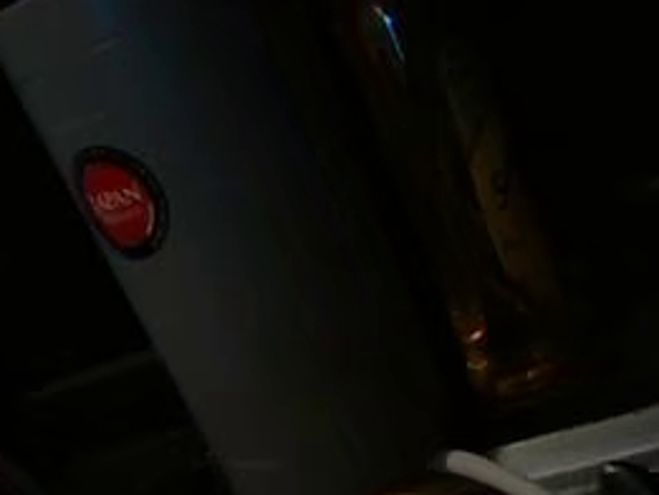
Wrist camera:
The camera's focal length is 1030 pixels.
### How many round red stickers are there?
Just one

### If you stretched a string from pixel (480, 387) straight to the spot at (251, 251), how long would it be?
0.139 m

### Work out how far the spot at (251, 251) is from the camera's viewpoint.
0.413 m

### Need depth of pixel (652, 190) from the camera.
0.510 m

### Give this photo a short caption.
A grey box-like object and an amber glass bottle stand in a very dim scene.

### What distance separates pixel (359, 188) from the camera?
0.438 m

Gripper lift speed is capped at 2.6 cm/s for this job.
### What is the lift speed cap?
The lift speed is capped at 2.6 cm/s.

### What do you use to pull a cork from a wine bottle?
A corkscrew

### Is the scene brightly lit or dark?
Very dark

